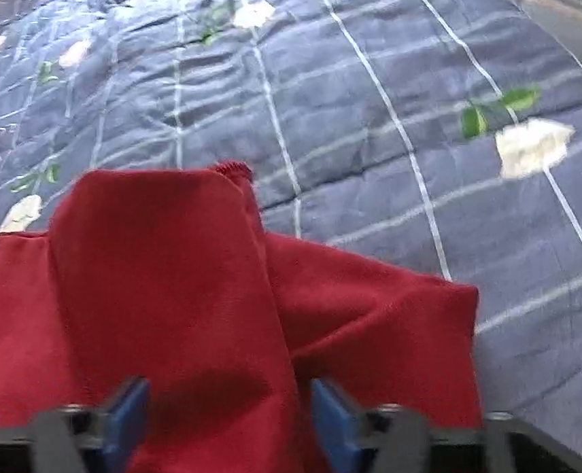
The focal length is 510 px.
### What's the range from the camera to point (510, 13), in mm?
314 millimetres

### Please tell me the depth of point (525, 197) as seen from the camera. Answer in mm.
230 millimetres

### How far does point (154, 49) lie from the point of view of this shot, in mm?
426 millimetres

### Depth reading at point (374, 247), in mm?
239 millimetres

### What is the distance between point (436, 71) and point (374, 247), measured point to point, in mm?
138 millimetres

### Camera distance of point (328, 234), in mm?
252 millimetres

### Find the distance between point (343, 81) and the camera. Answer in mm.
318 millimetres

